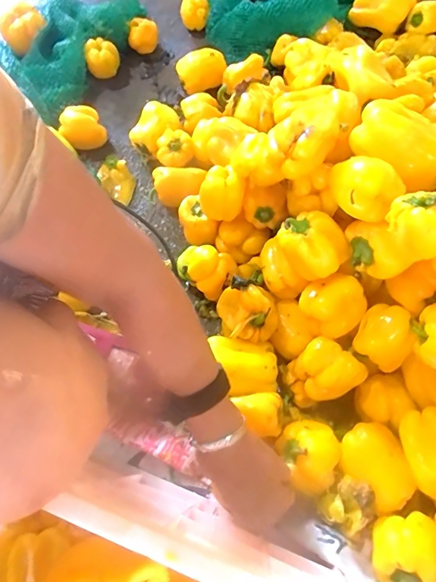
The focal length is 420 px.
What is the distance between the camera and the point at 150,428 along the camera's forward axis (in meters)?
0.569

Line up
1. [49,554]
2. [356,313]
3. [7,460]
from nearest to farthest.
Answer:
[7,460]
[49,554]
[356,313]

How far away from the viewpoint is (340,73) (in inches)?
25.07

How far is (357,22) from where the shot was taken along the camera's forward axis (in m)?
0.879

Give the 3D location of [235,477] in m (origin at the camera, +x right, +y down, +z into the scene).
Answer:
(0.019, 0.209, 0.472)

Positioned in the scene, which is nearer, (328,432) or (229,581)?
(229,581)

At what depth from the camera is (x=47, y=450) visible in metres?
0.191

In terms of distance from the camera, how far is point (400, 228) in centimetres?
44.5

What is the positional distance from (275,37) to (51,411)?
2.759 ft

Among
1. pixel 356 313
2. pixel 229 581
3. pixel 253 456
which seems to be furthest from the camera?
pixel 356 313

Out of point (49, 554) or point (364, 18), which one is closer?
point (49, 554)

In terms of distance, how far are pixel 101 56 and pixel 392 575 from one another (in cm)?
95.2

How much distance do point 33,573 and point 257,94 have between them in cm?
67.9

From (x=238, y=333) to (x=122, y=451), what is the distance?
0.223 meters

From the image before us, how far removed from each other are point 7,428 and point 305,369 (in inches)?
16.59

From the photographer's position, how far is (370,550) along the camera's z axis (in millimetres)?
470

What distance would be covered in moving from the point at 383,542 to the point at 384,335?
226 millimetres

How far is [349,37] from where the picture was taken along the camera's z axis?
2.640ft

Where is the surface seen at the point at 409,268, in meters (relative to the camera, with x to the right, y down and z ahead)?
(0.226, -0.027, 0.496)

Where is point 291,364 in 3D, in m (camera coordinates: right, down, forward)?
(0.101, 0.101, 0.575)

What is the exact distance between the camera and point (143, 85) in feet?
2.835

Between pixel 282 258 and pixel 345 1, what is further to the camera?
pixel 345 1

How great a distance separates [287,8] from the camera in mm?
806
